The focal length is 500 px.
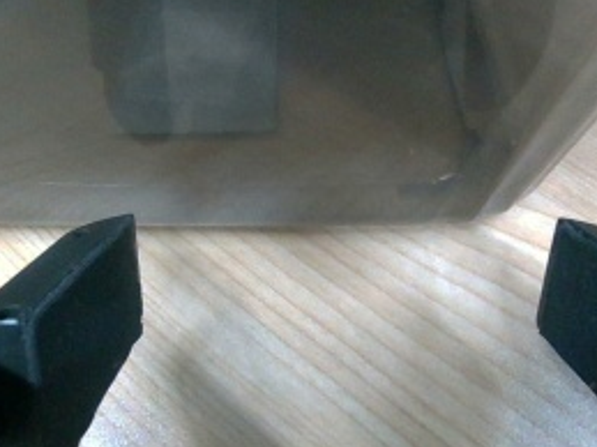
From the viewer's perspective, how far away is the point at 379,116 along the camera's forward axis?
79mm

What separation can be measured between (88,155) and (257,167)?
30 mm

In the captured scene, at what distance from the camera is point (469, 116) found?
79 millimetres

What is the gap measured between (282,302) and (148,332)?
32 millimetres

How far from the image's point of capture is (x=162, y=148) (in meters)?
0.087

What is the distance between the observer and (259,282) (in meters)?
0.124

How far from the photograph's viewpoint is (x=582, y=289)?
0.082 meters

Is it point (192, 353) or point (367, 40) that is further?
point (192, 353)

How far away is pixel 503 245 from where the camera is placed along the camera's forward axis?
5.11 inches

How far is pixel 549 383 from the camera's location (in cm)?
11.1

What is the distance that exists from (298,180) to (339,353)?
43 millimetres

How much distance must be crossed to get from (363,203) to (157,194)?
0.042 metres

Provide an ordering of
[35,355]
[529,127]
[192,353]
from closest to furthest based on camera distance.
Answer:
[35,355] < [529,127] < [192,353]

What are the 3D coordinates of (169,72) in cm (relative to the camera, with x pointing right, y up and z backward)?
(-1.9, 2.2, -7.1)

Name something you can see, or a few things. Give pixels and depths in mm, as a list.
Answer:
- bin wall (263, 84): 73 mm

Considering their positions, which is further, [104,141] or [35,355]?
[104,141]

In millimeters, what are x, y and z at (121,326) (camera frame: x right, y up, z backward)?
(-29, -17, -82)

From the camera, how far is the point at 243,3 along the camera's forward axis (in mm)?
61
